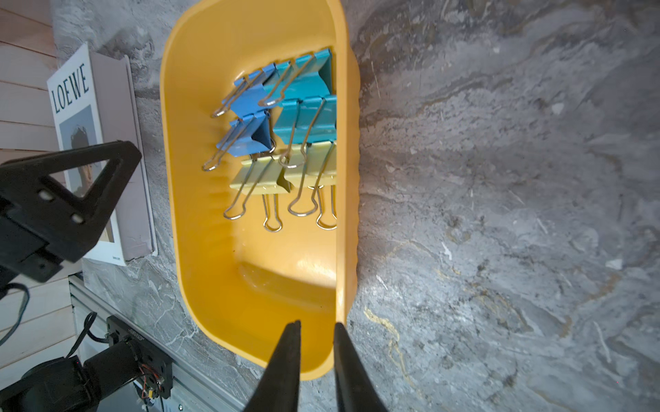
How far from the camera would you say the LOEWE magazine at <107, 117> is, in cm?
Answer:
About 30.0 cm
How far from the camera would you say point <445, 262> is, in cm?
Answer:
About 16.8 cm
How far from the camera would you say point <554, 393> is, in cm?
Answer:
About 14.8 cm
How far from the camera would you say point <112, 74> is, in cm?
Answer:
About 30.8 cm
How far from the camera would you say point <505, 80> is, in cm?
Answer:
About 14.0 cm
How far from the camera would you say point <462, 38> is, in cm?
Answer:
About 14.7 cm
